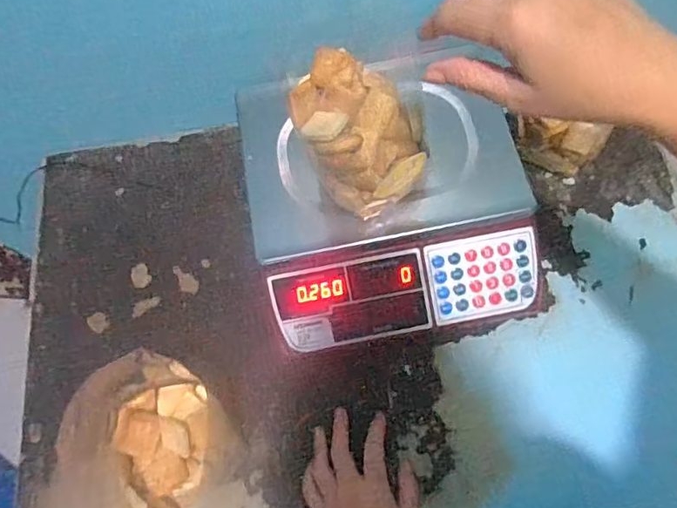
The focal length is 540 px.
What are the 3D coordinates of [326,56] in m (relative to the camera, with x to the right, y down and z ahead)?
(-0.010, -0.170, 0.453)

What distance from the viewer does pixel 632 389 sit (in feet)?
1.890

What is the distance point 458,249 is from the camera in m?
0.569

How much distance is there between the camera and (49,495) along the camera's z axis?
1.928 ft

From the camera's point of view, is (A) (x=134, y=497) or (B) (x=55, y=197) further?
(B) (x=55, y=197)

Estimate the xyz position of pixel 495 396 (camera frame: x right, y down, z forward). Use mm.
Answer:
(170, 152, 587)

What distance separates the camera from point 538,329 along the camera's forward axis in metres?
0.605

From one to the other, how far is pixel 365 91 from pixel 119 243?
0.388 metres

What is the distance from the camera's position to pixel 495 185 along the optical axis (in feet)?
1.946

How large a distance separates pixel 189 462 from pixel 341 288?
0.214m

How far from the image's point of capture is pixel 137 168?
2.373ft

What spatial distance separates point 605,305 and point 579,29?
431mm

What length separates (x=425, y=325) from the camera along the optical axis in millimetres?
579

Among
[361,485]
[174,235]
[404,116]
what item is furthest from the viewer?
[174,235]

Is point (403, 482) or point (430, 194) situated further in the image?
point (430, 194)

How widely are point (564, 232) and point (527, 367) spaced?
0.170 metres

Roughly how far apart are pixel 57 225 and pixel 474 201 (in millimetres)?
516

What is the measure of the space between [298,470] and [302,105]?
36.5 cm

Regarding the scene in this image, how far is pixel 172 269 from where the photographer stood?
0.674 m

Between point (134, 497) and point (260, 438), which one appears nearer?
point (134, 497)

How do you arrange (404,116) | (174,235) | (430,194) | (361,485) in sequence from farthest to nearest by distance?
(174,235) → (430,194) → (361,485) → (404,116)

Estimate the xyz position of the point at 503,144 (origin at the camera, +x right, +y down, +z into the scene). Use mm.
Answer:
(180, -120, 574)

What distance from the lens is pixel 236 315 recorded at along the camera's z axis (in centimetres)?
64.3
